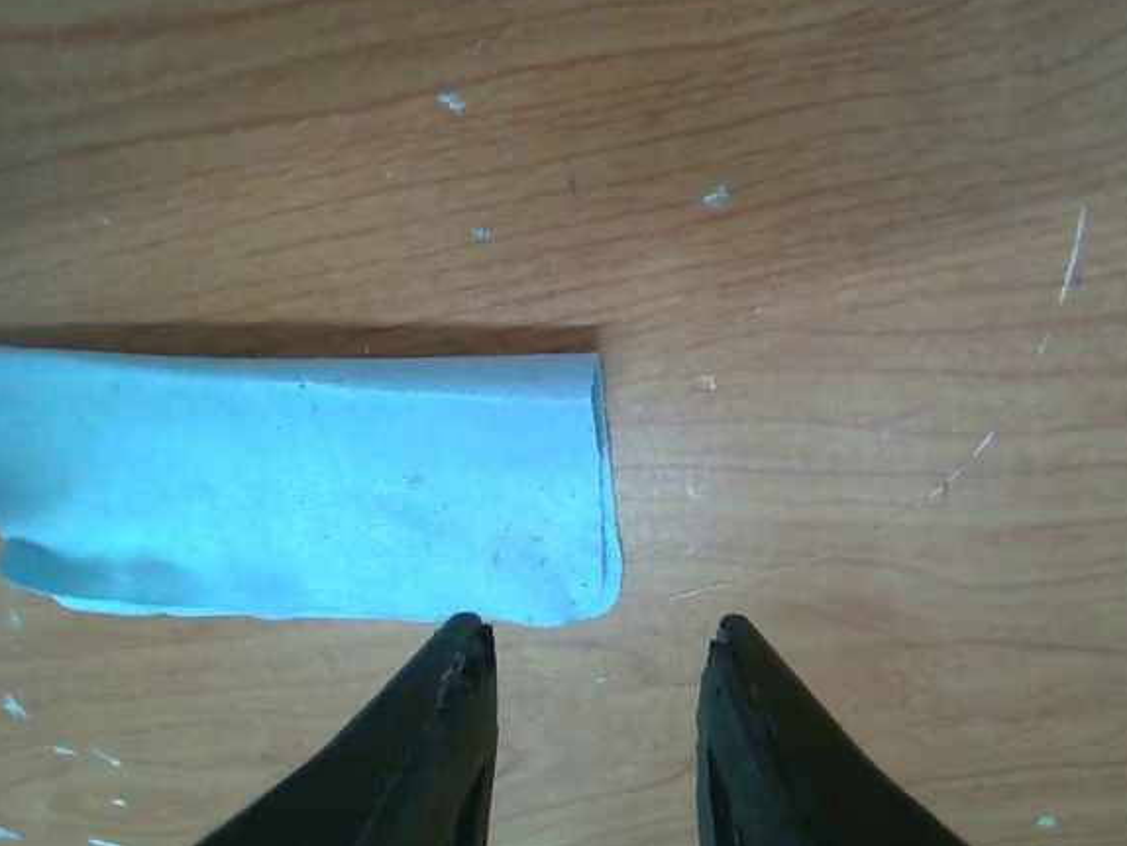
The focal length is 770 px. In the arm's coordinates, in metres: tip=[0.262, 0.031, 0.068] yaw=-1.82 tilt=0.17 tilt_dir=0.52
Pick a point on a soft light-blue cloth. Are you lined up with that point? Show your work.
Soft light-blue cloth: at (266, 487)
Spot straight below the gripper: (639, 439)
Offset right in the picture ≈ -0.079 m
Offset up in the picture ≈ -0.014 m
Picture right, in the arm's axes = (cos(yaw), sin(yaw)) = (cos(-1.82), sin(-1.82)) = (-0.247, -0.969)
Picture up, in the arm's axes = (-sin(yaw), cos(yaw)) = (0.969, -0.247)
Move = offset right × picture right + offset up × picture up = -0.079 × (-0.247, -0.969) + (-0.014) × (0.969, -0.247) = (0.006, 0.080) m
Target = tip + move = (0.262, 0.031) + (0.006, 0.080) = (0.268, 0.111) m
Length of the move = √(0.006² + 0.080²) = 0.080 m
Lined up (within 0.02 m)? 0.080 ≥ 0.02, so no
